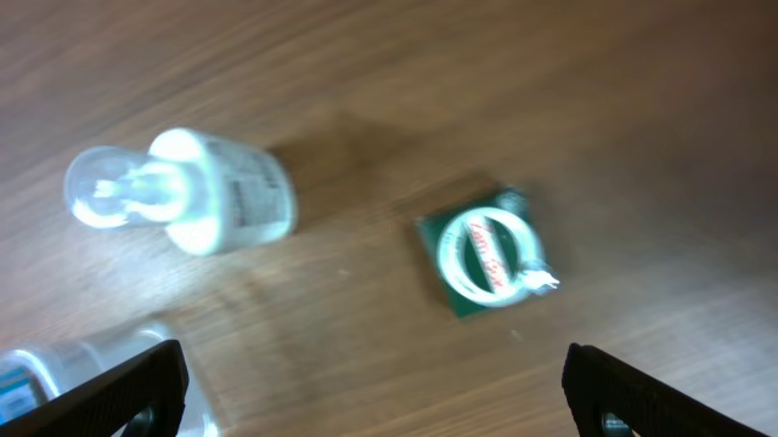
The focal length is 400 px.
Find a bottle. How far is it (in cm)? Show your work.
Location: (207, 188)
Edges: (170, 236), (199, 131)
Size in the image = sqrt((199 - 170)^2 + (236 - 131)^2) = 109 px
Real size: about 5.0 cm
Depth = focal length * real size / size in the image = 400 * 5.0 / 109 = 18.3 cm
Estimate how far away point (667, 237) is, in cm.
24.1
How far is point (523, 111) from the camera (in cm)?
24.9
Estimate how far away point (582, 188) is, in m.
0.25
